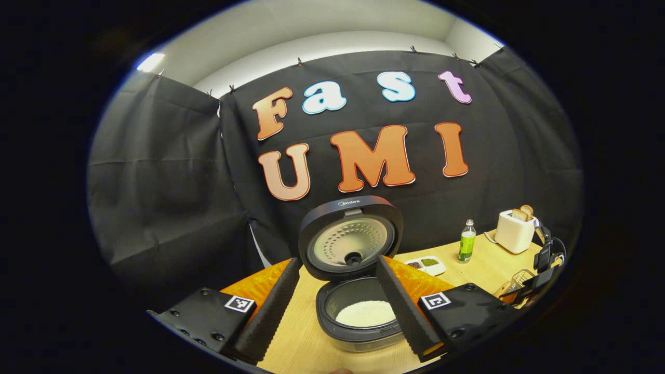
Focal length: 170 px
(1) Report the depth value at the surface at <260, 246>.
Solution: About 40.0 inches
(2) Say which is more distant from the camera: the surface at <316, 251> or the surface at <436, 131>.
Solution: The surface at <436, 131>
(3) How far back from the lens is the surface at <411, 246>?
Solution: About 29.1 inches
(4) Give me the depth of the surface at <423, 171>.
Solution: About 26.6 inches
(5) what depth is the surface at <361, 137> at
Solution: About 27.9 inches
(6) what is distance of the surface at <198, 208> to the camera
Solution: About 23.9 inches
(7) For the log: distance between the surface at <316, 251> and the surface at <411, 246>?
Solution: About 24.4 inches
